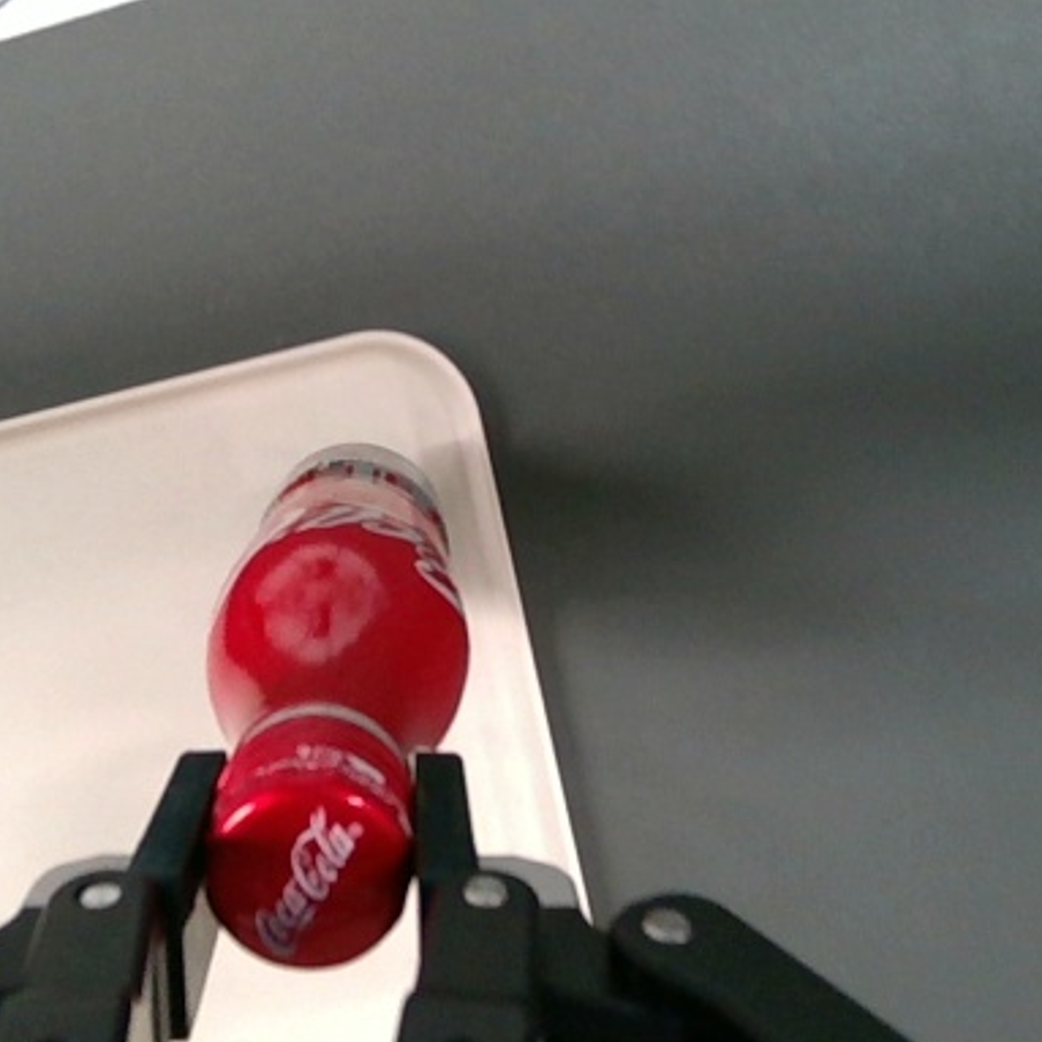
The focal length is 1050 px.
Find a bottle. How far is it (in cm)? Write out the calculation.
Location: (338, 643)
Edge pixels: (209, 671), (442, 736)
Span in the image = √((442 − 209)² + (736 − 671)²) = 242 px
Physical span ≈ 4.2 cm
Depth = focal length × physical span ÷ span in the image = 1050 × 4.2 ÷ 242 = 18.2 cm
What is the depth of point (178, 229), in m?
0.351
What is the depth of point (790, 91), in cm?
32.3
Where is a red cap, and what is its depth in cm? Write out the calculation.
Location: (314, 831)
Edge pixels: (310, 706), (310, 964)
Span in the image = 964 − 706 = 258 px
Physical span ≈ 3.1 cm
Depth = focal length × physical span ÷ span in the image = 1050 × 3.1 ÷ 258 = 12.6 cm
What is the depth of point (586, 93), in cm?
33.2
